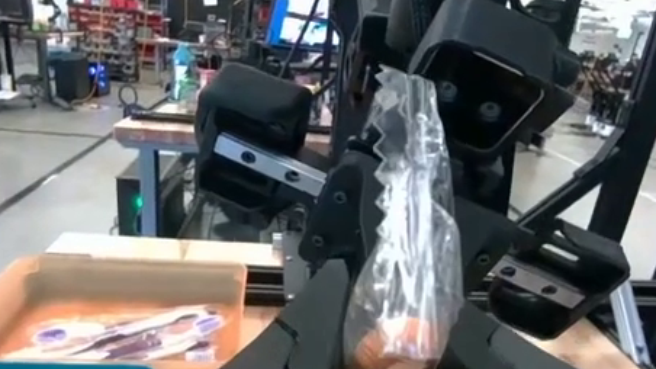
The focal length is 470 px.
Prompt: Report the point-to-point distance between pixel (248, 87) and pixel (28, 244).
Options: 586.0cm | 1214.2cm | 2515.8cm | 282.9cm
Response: 282.9cm

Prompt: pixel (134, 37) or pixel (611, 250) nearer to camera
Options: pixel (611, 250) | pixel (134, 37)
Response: pixel (611, 250)

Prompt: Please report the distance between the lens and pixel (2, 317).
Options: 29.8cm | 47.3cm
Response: 47.3cm

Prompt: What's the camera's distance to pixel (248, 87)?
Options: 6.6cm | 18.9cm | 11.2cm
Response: 18.9cm

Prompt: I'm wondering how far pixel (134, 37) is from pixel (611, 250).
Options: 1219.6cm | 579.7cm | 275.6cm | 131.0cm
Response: 579.7cm

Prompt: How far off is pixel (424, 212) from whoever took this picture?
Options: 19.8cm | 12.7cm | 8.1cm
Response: 8.1cm

